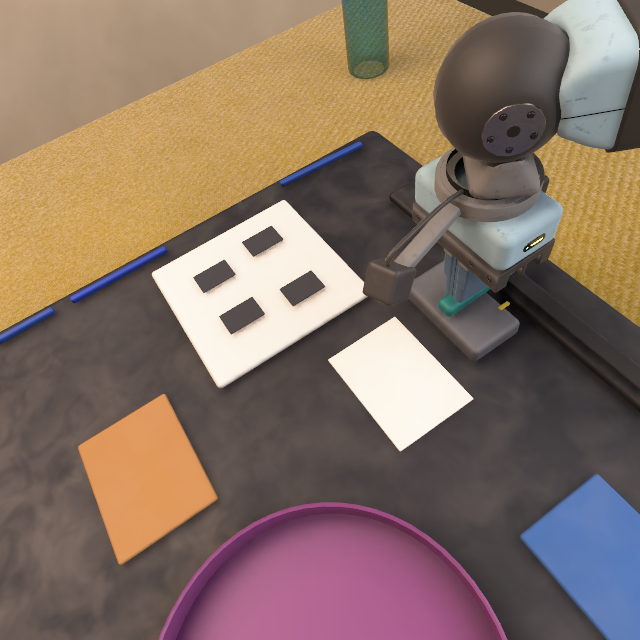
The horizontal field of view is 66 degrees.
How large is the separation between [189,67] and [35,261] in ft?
5.306

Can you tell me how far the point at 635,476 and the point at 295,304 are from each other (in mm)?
321

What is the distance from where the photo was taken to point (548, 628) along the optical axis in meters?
0.330

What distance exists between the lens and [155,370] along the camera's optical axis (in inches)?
19.34

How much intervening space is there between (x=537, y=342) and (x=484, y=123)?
0.251 m

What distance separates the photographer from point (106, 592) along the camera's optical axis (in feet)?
1.255

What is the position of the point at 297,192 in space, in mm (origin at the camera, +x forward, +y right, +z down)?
(608, -28, -157)

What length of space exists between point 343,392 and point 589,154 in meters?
0.469

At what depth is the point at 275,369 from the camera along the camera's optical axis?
1.549ft

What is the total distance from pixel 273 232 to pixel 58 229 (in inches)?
13.96

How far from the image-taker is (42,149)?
0.827 metres

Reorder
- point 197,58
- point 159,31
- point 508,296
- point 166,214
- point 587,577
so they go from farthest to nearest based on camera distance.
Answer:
point 197,58 > point 159,31 > point 166,214 > point 508,296 > point 587,577

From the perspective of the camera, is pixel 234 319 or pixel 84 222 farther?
pixel 84 222

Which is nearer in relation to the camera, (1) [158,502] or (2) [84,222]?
(1) [158,502]

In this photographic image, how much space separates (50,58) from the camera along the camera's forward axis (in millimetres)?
1709

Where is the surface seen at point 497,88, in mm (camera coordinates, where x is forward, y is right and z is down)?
(249, 90, -117)

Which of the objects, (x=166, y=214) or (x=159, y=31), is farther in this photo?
(x=159, y=31)

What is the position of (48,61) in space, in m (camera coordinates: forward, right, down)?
(1.712, -0.942, -0.897)

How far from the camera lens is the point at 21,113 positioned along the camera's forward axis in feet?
5.809

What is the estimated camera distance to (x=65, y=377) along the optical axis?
1.648ft

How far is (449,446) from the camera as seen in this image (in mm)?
407

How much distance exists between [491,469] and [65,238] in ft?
2.045

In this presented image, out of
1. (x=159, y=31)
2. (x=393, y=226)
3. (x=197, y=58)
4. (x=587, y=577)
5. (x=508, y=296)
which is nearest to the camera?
(x=587, y=577)
